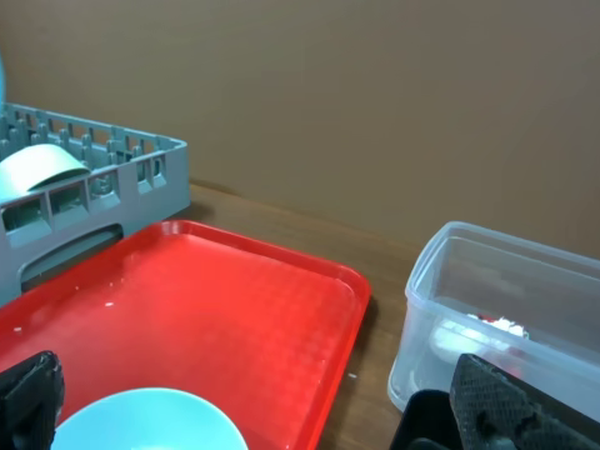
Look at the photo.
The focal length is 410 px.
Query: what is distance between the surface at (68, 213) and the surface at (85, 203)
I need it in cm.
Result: 2.3 centimetres
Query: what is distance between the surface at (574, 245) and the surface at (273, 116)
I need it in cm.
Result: 44.4 centimetres
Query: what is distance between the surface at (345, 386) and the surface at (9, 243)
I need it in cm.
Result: 33.8 centimetres
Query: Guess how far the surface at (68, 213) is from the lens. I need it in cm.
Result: 42.2 centimetres
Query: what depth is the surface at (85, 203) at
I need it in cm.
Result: 43.9 centimetres
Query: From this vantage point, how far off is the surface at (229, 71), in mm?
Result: 637 millimetres
